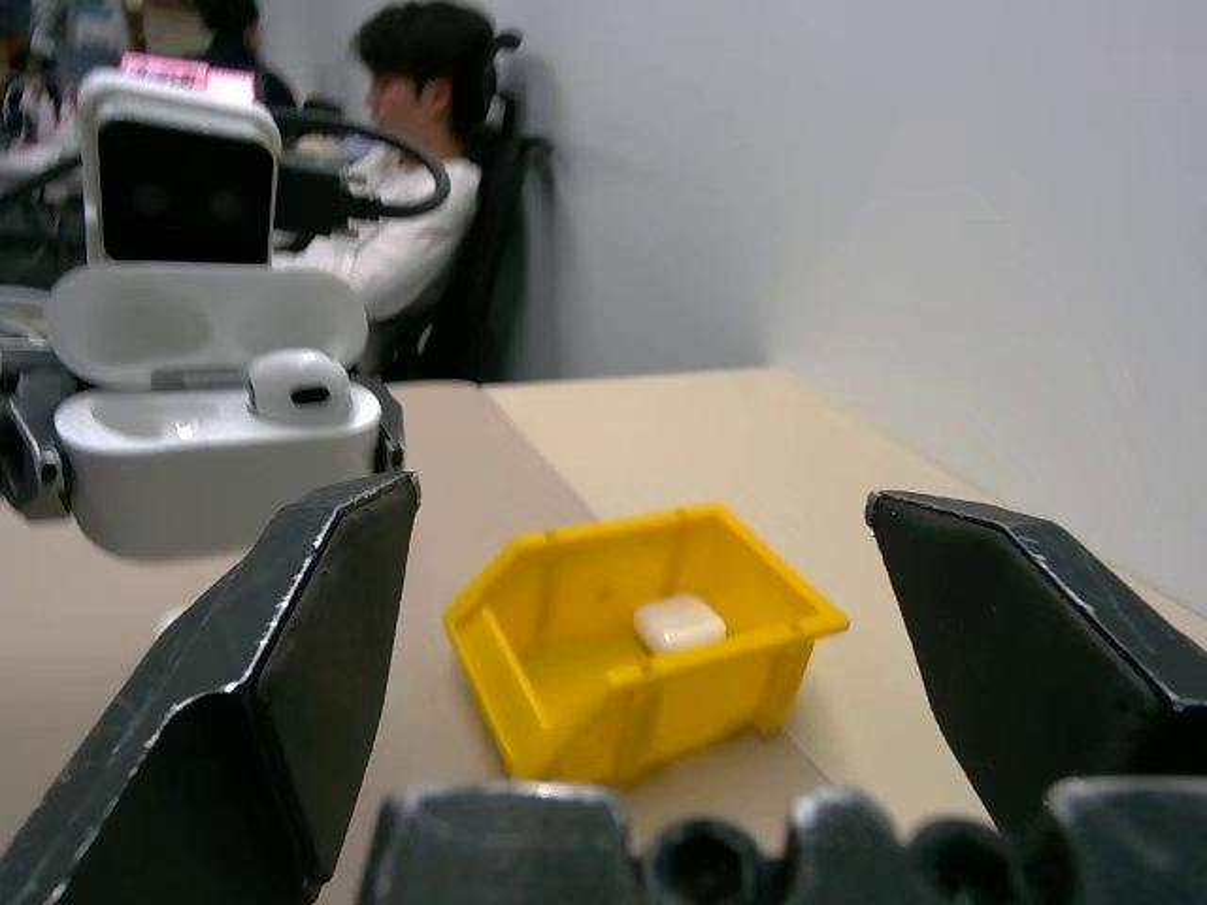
Before I do anything, I need to know how wide the lid at (132, 325) is. Use cm.
=> About 3 centimetres across.
Identify the one closer to the camera: the lid at (132, 325) or the bin at (579, 706).
=> Closer: the lid
Could you tell me whether the bin at (579, 706) would fit into a gap 5 centimetres wide? (yes/no)
=> No.
What is the longest measurement of the bin at (579, 706) (cm)?
=> I'd guess 18 centimetres.
